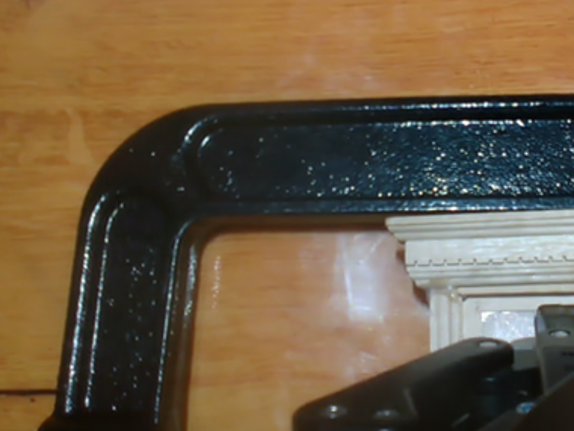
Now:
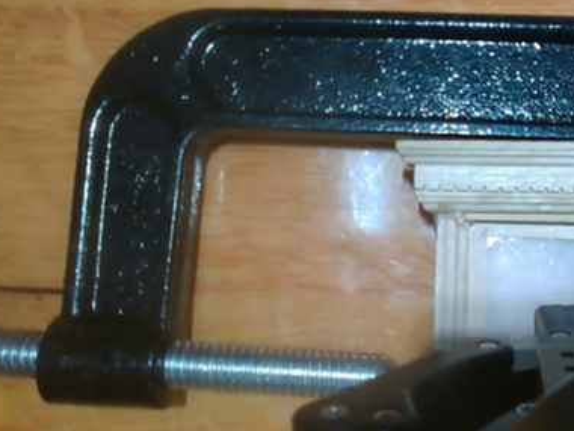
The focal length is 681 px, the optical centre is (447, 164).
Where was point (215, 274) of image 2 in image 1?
[209, 366]
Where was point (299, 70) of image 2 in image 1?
[292, 157]
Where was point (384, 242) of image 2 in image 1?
[379, 325]
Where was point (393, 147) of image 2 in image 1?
[384, 226]
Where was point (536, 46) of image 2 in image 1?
[520, 123]
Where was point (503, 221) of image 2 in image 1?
[496, 294]
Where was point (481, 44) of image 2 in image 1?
[466, 124]
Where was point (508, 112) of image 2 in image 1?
[495, 187]
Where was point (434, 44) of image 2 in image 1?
[421, 126]
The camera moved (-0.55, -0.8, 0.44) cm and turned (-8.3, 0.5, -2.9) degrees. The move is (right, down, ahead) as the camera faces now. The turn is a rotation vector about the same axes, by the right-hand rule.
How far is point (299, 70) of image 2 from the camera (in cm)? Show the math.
Match in image 1: (292, 157)
Lens distortion: small
With the camera's turn undone = (292, 157) rotated by (8.3, -0.5, 2.9) degrees = (287, 49)
Parallax in y = 49 - 70 = -21 px
Pixels from centre = 49 - 164 = -115 px
Depth = (focal length * move down - pixels from centre * move ahead) / parallax = (681 * (-0.8) - (-115) * 0.44) / (-21) = (-544.8 - (-50.6)) / (-21) = -494.2 / (-21) = 23.5 cm
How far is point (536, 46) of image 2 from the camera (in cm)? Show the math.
Match in image 1: (520, 123)
Lens distortion: small
With the camera's turn undone = (520, 123) rotated by (8.3, -0.5, 2.9) degrees = (520, 26)
Parallax in y = 26 - 46 = -20 px
Pixels from centre = 26 - 164 = -138 px
Depth = (focal length * move down - pixels from centre * move ahead) / parallax = (681 * (-0.8) - (-138) * 0.44) / (-20) = (-544.8 - (-60.72)) / (-20) = -484.08 / (-20) = 24.2 cm
